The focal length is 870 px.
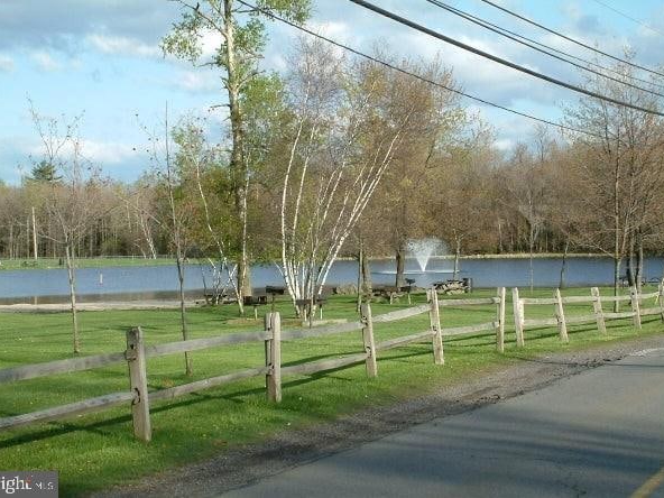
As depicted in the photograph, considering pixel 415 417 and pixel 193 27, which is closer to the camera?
pixel 415 417

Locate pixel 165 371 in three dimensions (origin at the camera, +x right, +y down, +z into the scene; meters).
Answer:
(-2.86, 2.11, 14.92)

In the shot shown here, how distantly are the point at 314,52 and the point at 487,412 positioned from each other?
17951 millimetres

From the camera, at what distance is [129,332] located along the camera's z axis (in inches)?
353

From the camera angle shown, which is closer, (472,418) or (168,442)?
(168,442)

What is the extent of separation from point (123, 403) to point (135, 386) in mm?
277

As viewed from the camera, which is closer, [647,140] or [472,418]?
[472,418]

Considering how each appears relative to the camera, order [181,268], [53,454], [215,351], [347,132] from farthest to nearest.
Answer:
[347,132]
[215,351]
[181,268]
[53,454]

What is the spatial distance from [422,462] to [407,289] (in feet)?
107

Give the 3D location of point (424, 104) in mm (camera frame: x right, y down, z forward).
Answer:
(4120, -6418, 38732)

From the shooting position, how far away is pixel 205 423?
33.4 feet

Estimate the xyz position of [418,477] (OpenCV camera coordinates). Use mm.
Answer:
(790, 2073, 7901)

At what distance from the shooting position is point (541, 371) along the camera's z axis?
607 inches

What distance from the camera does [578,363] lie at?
16531 millimetres

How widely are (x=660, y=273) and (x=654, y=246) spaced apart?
2939 cm

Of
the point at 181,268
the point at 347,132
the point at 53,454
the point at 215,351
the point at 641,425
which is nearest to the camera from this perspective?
the point at 53,454

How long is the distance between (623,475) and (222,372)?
310 inches

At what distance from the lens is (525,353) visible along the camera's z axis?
18.0 m

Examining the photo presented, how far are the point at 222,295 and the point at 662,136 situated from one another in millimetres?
21540

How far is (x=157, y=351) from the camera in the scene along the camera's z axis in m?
9.35

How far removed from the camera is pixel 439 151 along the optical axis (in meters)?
48.9

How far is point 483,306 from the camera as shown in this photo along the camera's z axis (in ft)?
119

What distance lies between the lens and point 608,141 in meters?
31.4
